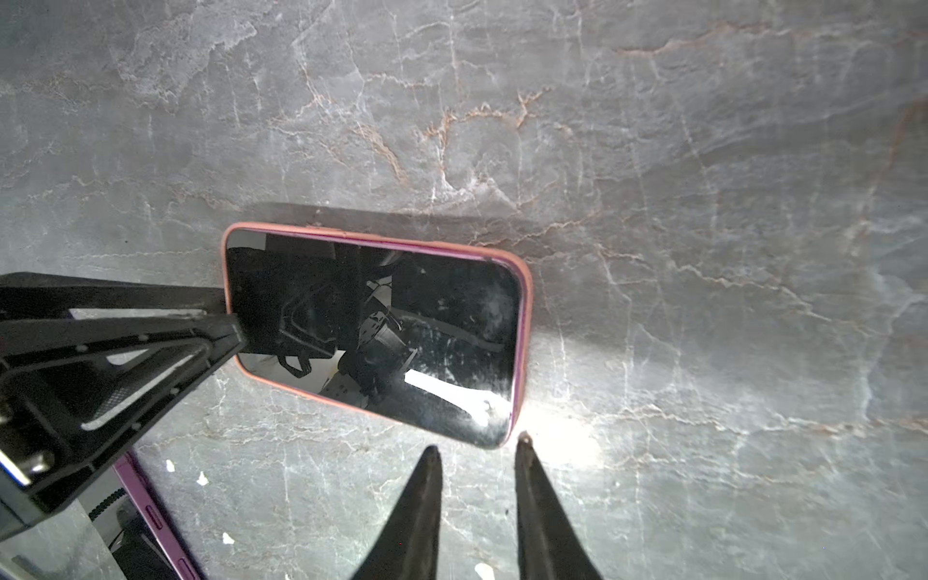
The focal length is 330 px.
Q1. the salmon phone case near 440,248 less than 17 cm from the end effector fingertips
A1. yes

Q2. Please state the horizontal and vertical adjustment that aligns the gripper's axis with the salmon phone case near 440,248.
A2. left by 1.2 cm, up by 4.0 cm

